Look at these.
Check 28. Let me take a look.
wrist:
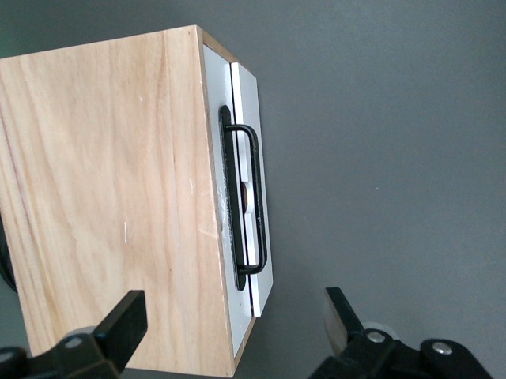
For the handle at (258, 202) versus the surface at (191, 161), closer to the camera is the surface at (191, 161).
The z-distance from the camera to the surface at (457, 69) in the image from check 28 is 40.6 cm.
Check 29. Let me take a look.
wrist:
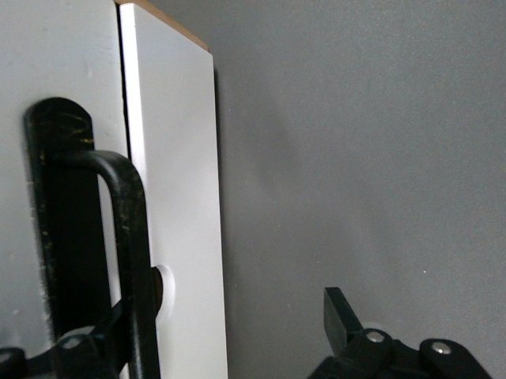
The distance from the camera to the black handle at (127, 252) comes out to 12.1 cm.
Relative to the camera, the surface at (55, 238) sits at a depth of 12.2 cm.
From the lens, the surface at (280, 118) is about 25.4 cm away.
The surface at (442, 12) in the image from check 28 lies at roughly 39.9 cm from the camera.
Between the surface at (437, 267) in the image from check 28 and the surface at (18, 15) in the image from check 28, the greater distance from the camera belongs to the surface at (18, 15) in the image from check 28.
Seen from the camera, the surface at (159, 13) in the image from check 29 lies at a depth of 18.8 cm.
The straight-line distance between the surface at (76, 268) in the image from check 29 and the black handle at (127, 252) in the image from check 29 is 3.0 cm.
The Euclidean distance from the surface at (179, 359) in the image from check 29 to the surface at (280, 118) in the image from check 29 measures 19.5 cm.
